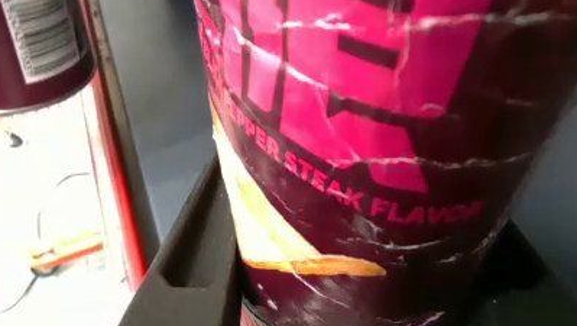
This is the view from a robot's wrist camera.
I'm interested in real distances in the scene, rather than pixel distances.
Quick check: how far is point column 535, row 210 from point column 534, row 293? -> 16.7cm or so.
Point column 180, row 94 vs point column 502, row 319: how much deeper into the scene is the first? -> Estimated 20.1cm.
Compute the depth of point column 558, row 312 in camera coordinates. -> Estimated at 7.9cm.
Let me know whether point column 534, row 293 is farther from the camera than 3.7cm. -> Yep.
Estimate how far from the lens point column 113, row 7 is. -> 33.7cm.
